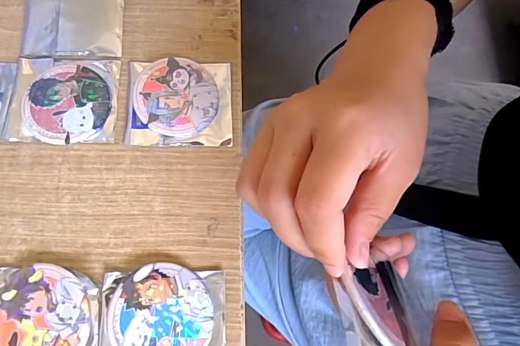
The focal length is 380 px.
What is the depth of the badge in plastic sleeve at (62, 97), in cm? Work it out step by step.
Edges: (9, 106), (117, 106)
Real size ≈ 8.0 cm
Size in pixels = 117 - 9 = 108 px
Depth = focal length · real size / size in pixels = 380 · 8.0 / 108 = 28.1 cm
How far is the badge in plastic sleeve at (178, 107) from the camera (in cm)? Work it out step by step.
Edges: (128, 104), (231, 104)
Real size ≈ 7.8 cm
Size in pixels = 231 - 128 = 103 px
Depth = focal length · real size / size in pixels = 380 · 7.8 / 103 = 28.8 cm
